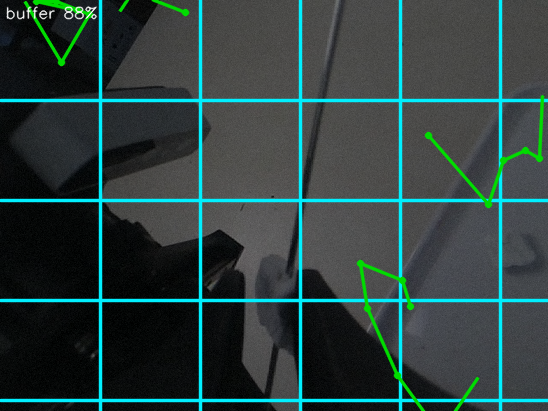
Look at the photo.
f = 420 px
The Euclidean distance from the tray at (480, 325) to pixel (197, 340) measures 263 millimetres.
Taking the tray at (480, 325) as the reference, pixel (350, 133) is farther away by 151 millimetres.
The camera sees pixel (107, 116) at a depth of 138 millimetres.
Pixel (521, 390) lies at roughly 256 millimetres from the camera.
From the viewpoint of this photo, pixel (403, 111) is 407 millimetres away.
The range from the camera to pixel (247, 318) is 405 millimetres.
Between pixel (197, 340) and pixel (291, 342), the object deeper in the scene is pixel (291, 342).
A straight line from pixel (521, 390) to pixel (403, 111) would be 248 millimetres long.
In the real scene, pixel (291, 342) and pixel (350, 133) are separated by 337 millimetres, point to point.
